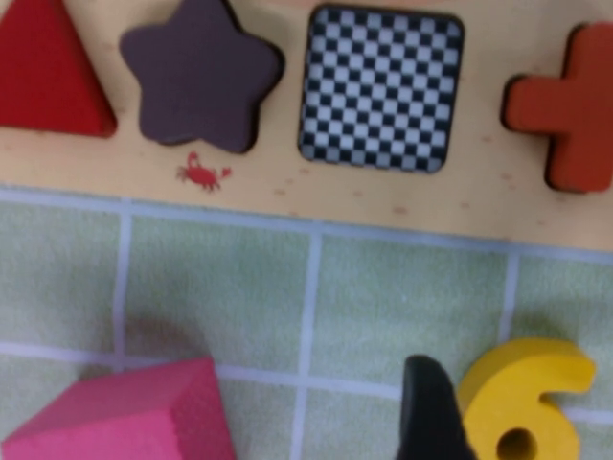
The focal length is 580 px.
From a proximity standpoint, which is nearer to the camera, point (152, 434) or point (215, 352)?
point (152, 434)

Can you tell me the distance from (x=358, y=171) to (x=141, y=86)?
55 millimetres

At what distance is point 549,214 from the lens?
0.464 ft

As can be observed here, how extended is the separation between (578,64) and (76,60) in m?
0.113

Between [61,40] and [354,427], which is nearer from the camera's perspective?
[61,40]

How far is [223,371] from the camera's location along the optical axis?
159 mm

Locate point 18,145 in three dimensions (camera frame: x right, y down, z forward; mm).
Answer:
(-70, -23, 146)

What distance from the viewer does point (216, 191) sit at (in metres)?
0.144

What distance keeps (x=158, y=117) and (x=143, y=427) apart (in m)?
0.070

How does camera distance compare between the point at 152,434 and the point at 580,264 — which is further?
the point at 580,264

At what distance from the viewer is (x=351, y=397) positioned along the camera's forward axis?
0.159 m

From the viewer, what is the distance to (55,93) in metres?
0.137

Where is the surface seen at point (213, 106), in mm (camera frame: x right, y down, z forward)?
(-20, -31, 136)

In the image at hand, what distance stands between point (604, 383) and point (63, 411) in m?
0.138

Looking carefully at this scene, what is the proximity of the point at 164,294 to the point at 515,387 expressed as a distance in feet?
0.301

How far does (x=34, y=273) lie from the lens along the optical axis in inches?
6.19

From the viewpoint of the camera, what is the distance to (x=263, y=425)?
0.529 ft

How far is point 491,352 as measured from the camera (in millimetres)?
150

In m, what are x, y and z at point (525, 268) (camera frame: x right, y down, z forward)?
(0.059, 0.008, 0.153)

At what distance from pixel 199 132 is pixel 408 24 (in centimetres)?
5.6

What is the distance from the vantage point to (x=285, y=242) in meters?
0.153
